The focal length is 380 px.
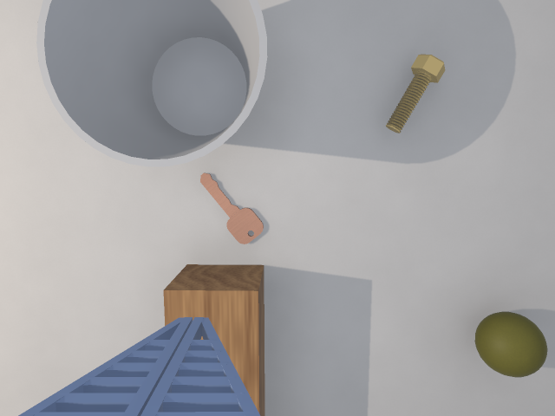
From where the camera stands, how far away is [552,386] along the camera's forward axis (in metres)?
0.254

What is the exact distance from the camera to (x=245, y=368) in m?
0.206

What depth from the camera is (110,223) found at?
0.246 metres

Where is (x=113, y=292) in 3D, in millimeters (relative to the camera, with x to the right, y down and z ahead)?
(-109, 56, 253)

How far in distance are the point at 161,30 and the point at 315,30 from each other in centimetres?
8.8

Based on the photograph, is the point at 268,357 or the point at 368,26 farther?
the point at 268,357

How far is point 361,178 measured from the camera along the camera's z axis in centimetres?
23.9

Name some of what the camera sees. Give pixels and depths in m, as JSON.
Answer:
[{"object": "ball", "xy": [511, 344], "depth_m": 0.216}, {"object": "block", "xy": [227, 315], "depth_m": 0.202}, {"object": "bolt", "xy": [421, 79], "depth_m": 0.218}, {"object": "key", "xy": [236, 215], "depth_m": 0.241}]

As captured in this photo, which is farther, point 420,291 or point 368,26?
point 420,291

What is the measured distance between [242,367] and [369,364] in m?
0.096

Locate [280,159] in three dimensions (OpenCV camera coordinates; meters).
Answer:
(0.002, -0.030, 0.238)

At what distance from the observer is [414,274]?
0.807 feet

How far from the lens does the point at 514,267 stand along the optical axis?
244mm

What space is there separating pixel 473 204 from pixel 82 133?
220 mm

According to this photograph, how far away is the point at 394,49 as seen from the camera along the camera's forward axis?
0.747ft

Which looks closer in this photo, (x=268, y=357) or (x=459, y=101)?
(x=459, y=101)

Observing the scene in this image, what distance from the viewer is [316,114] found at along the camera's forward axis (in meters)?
0.234

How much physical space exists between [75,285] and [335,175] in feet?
0.605
